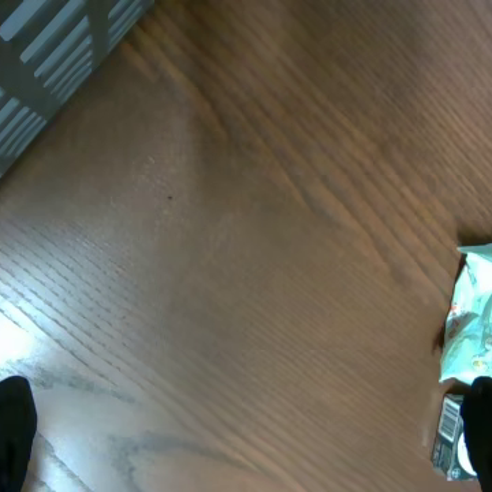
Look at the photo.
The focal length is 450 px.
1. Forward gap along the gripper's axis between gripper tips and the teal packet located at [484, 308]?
Approx. 20.9 cm.
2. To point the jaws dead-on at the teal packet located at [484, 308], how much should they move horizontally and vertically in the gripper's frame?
Right: 18.1 cm / down: 11.6 cm.
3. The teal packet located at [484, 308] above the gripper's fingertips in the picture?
Yes.
